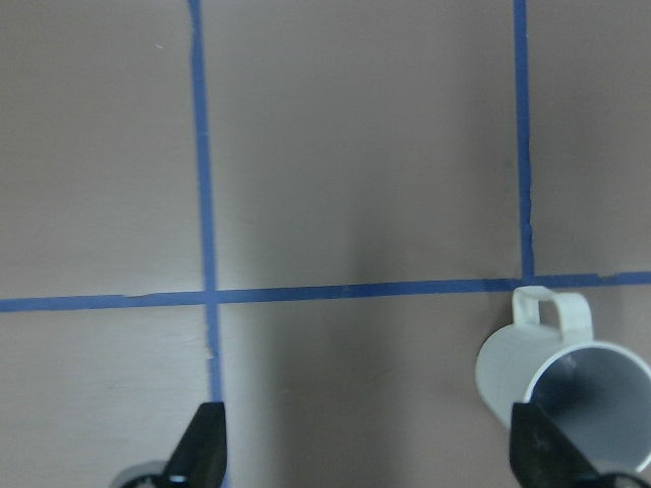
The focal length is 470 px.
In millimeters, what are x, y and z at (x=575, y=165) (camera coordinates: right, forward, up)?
(188, 359, 62)

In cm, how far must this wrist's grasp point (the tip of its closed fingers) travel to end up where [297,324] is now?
19.8

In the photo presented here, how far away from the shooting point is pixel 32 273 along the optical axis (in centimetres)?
34.9

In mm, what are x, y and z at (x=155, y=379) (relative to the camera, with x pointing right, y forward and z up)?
(-130, 353, -100)

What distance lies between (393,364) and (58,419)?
0.834 feet

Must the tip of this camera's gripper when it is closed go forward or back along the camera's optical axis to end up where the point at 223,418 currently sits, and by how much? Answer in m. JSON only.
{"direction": "back", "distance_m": 0.018}

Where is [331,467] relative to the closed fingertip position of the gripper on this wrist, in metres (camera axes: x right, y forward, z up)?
(-0.010, 0.198, -0.111)

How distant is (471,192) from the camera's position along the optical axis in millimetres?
357

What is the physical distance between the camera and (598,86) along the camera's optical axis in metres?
0.358

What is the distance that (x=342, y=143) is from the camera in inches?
13.92

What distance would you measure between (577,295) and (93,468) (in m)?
0.362

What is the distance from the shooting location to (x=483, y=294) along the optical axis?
359 millimetres

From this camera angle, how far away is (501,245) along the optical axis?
1.177 feet

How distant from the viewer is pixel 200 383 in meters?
0.354

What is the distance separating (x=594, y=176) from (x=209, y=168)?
0.292m

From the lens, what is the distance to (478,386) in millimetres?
355

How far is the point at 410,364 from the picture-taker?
14.11 inches

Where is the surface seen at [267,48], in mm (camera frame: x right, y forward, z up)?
(-45, 350, 147)

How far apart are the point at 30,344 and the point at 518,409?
349 millimetres

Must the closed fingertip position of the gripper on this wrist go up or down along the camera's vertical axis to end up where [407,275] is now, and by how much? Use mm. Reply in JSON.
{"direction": "up", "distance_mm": 35}

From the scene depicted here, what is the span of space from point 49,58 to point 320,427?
1.117ft

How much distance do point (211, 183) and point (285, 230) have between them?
0.065 m
